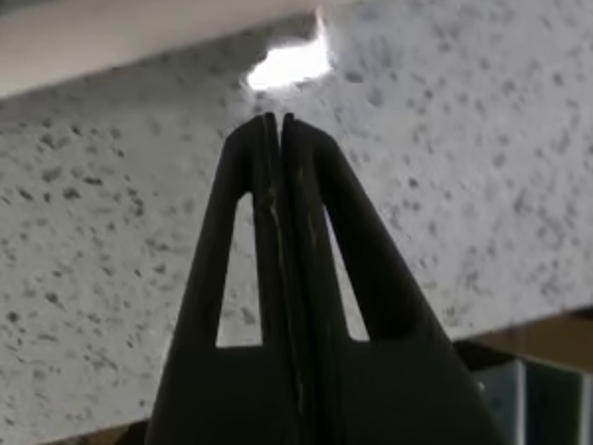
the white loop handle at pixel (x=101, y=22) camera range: 9 centimeters
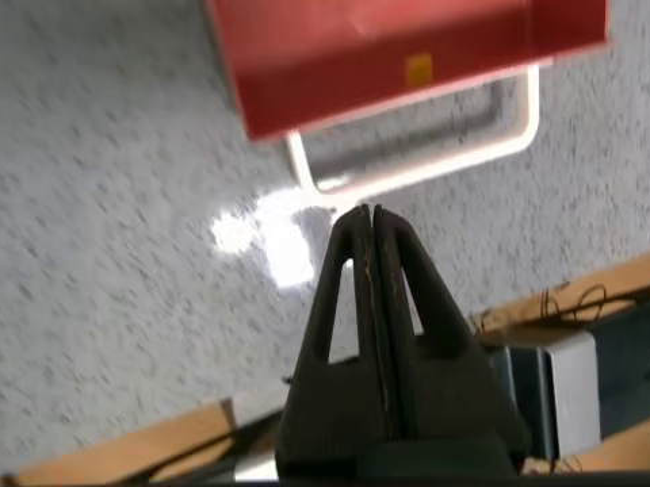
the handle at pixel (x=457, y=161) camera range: 27 centimeters
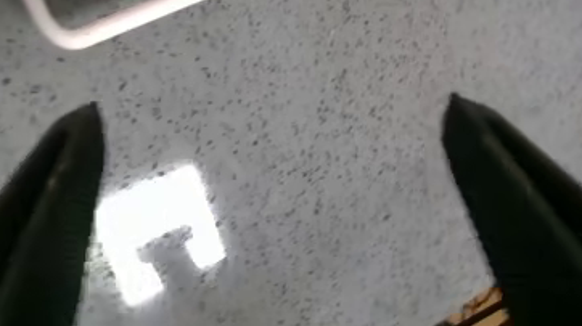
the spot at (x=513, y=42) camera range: 41 centimeters
